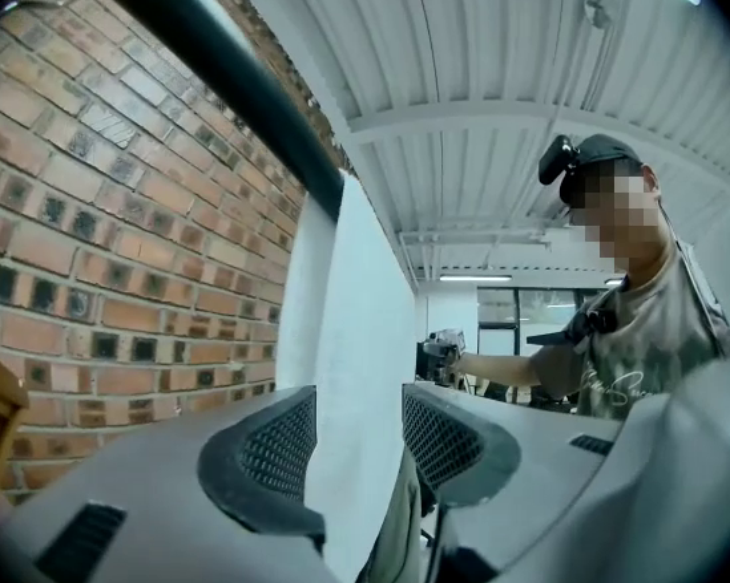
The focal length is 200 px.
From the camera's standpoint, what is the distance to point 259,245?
0.520m

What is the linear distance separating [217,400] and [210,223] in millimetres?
418

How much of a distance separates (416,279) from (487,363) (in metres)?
3.852

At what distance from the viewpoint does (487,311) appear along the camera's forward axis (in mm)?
3904

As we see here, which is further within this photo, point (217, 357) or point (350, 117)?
point (350, 117)

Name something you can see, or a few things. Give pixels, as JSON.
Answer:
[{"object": "cloth", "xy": [362, 352]}]

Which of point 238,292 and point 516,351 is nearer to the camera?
point 238,292

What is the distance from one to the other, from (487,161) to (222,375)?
216.6 centimetres

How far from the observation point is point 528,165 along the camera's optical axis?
129.2 centimetres

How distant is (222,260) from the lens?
41.3cm

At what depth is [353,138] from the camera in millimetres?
1124

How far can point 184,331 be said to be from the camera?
32.4 centimetres

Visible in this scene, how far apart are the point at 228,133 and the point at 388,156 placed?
147.9 cm

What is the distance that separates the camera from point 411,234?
223.5 cm

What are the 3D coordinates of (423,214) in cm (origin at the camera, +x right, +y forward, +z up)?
(71.7, 231.0, 94.4)

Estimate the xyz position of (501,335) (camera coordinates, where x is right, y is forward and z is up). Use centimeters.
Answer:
(290.3, 373.8, -93.4)

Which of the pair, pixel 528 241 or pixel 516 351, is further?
pixel 516 351

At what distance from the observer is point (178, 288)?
1.033ft
